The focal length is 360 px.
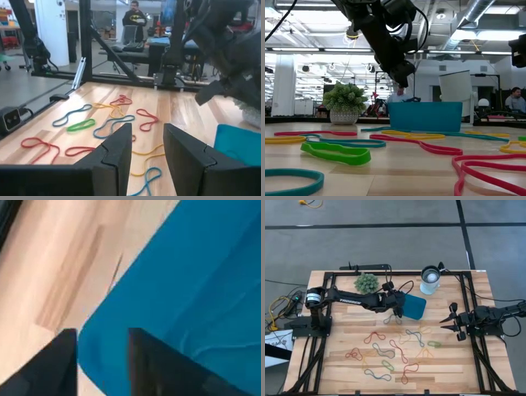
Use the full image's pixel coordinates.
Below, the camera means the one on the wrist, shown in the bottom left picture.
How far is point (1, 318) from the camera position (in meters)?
0.294

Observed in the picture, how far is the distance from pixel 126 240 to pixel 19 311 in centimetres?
10.7

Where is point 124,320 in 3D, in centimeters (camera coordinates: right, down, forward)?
(-0.4, 1.2, 19.3)

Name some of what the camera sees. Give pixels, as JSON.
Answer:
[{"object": "thin blue band", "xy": [255, 318]}]

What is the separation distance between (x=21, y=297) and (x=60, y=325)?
50mm

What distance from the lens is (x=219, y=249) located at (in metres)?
0.221

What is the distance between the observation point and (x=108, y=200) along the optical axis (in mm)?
285

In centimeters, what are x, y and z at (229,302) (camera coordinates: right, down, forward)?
(5.7, 0.3, 22.0)

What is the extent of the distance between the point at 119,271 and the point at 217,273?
69mm

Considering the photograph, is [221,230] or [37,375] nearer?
[37,375]

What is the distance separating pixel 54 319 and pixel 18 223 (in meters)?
0.110

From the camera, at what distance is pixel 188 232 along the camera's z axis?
0.195m

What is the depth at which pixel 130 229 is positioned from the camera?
0.881 ft

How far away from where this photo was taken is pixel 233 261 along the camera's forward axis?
22.7cm

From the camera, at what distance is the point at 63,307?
0.891 feet

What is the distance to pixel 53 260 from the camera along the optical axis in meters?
0.290

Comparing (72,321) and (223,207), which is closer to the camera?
(223,207)

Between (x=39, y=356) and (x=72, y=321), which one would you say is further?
(x=72, y=321)
